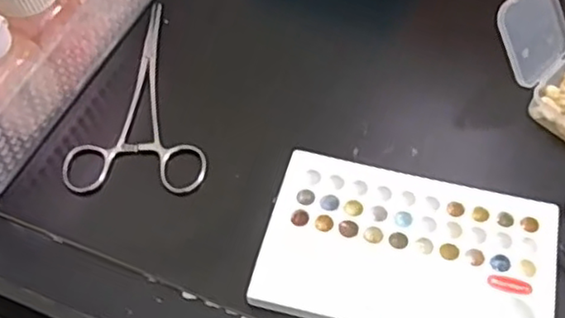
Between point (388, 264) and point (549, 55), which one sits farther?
point (549, 55)

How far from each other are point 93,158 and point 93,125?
3.2 centimetres

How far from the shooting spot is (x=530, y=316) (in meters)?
0.325

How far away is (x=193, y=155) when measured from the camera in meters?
0.393

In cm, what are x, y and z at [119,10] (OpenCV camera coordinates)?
(-10.2, -9.3, 42.1)

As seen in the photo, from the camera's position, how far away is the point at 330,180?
0.373 meters

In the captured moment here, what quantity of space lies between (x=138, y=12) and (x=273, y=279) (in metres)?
0.211

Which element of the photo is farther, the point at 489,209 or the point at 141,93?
the point at 141,93

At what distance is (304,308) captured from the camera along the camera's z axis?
13.34 inches

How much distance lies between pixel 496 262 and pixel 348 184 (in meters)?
0.091

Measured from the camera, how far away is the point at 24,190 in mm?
388

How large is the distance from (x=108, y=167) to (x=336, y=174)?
0.132 meters

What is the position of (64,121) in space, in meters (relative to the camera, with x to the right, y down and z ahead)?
(-0.133, -0.023, 0.411)

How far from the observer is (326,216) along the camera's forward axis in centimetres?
36.0

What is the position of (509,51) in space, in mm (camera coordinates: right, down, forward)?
(135, -64, 386)

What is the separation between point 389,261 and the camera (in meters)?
0.348

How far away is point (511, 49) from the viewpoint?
15.27 inches

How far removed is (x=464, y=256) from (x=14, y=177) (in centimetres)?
25.7

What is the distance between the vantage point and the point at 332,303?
0.339 metres

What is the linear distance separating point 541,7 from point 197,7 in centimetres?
23.1

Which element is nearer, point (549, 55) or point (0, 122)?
point (0, 122)
